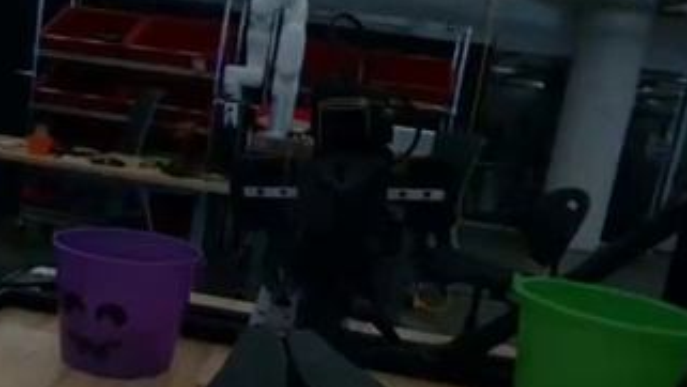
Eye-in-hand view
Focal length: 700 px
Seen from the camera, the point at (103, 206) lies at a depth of 343 cm.
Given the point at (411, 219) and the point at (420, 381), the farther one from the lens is the point at (420, 381).
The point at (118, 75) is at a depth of 358 cm.
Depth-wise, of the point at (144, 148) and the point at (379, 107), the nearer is the point at (379, 107).
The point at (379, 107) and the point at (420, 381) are 31 cm apart.
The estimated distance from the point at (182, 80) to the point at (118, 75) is 35 cm.
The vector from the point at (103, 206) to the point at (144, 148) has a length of 37 cm.
